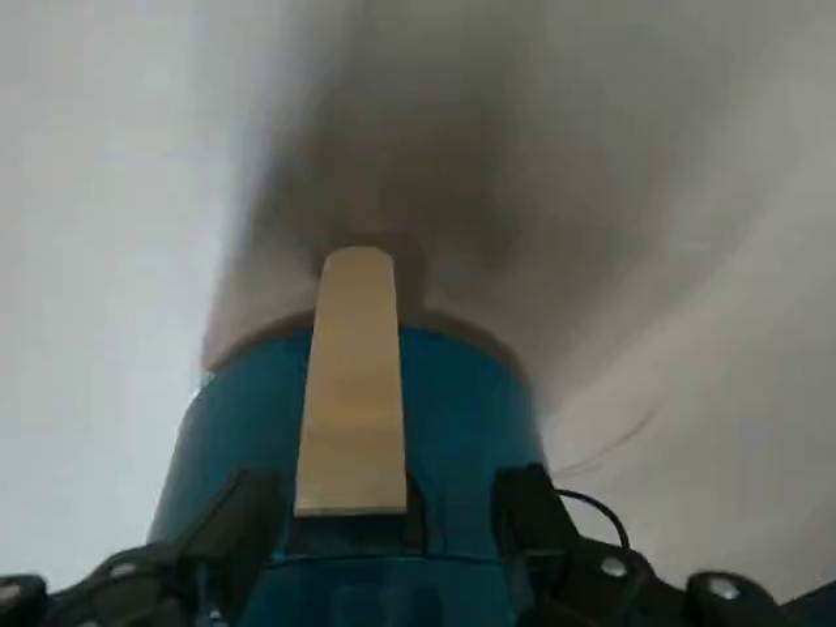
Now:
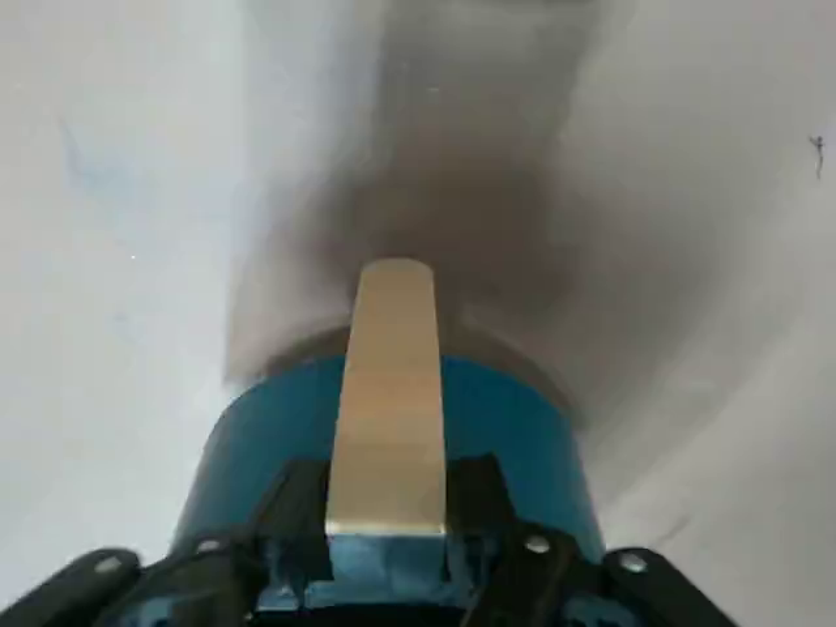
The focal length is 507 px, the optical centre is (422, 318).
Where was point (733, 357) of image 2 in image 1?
[736, 210]
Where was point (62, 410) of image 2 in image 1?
out of view
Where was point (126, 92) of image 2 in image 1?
out of view
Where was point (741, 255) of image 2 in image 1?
[773, 62]
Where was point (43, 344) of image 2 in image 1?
out of view
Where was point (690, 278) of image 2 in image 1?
[709, 93]
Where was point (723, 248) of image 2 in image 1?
[754, 50]
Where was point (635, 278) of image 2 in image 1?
[646, 86]
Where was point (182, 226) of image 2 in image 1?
out of view
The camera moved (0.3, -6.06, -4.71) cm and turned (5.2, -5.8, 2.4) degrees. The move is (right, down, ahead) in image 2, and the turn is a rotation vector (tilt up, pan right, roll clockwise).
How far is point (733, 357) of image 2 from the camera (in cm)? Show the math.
Match in image 1: (736, 210)
Lens distortion: small
Corrected for the turn = (736, 210) rotated by (-5.2, 5.8, -2.4) degrees = (802, 237)
Disparity in y = 237 - 357 = -120 px
Pixels from centre = 237 - 318 = -81 px
Depth = (focal length * move down - pixels from centre * move ahead) / disparity = (507 * (-6.06) - (-81) * (-4.71)) / (-120) = (-3072.42 - 381.51) / (-120) = -3453.93 / (-120) = 28.8 cm
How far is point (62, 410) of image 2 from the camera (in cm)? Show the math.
Match in image 1: out of view, so can't triangulate
Depth: about 29.9 cm
